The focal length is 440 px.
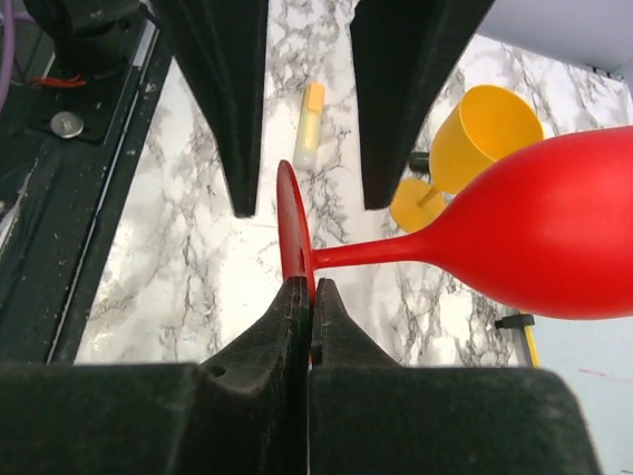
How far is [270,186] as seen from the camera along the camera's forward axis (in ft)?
1.565

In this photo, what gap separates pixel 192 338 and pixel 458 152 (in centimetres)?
28.7

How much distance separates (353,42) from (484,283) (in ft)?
0.332

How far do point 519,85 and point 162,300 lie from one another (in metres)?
0.587

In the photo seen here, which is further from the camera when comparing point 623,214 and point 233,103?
point 623,214

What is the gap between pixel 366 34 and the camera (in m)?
0.145

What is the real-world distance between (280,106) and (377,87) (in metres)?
0.400

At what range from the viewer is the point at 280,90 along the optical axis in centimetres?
53.0

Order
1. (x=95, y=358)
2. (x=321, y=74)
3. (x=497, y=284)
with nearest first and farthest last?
(x=497, y=284), (x=95, y=358), (x=321, y=74)

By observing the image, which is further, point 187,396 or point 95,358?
point 95,358

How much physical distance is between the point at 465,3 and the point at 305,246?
3.42 inches

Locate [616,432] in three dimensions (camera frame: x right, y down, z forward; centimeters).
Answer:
(27.6, 17.9, 39.0)

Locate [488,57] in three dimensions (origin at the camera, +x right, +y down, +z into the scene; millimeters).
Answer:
(263, -275, 652)

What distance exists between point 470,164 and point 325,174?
0.594 feet

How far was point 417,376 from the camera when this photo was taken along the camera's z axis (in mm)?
32

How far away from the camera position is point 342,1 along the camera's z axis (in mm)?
618

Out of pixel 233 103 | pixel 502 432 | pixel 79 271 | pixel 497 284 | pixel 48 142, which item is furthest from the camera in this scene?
pixel 48 142

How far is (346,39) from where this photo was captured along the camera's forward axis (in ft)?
1.939

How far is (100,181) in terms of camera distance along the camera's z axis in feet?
1.424

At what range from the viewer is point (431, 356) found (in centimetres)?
44.9

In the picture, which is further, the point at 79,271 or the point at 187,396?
the point at 79,271

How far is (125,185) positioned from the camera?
44.0 centimetres

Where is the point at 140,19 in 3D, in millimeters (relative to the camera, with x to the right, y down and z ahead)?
(-205, -255, 510)
